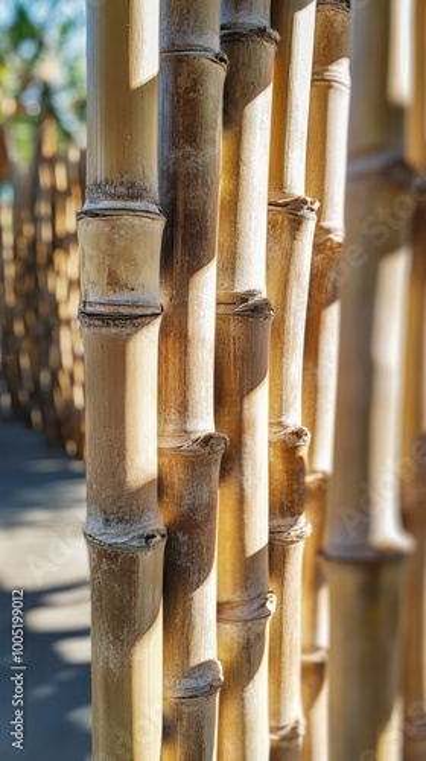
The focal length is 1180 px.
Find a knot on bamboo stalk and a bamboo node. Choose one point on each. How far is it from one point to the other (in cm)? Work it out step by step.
Knot on bamboo stalk: at (123, 536), depth ≈ 88.6 cm
Bamboo node: at (117, 315), depth ≈ 86.3 cm
Gap in the image plane ≈ 16.5 cm
Depth gap = 88.6 − 86.3 = 2.3 cm
Distance = √(gap in the image plane² + depth gap²) = √(16.5² + 2.3²) = 16.7 cm
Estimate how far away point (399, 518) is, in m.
0.730
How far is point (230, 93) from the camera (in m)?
0.927
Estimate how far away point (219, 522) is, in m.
0.968
